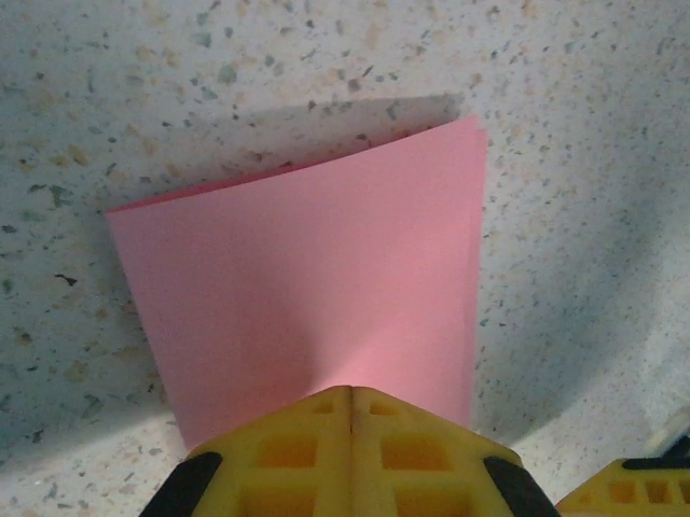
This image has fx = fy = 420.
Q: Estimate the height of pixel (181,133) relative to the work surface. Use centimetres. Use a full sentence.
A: Pixel (181,133) is 0.0 centimeters above the work surface.
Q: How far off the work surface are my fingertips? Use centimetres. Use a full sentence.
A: To bring its tips level with the work surface, the hand must descend 2.3 centimeters.
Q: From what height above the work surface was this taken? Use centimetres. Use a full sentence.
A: The lens's height over the work surface is 8.5 centimeters.
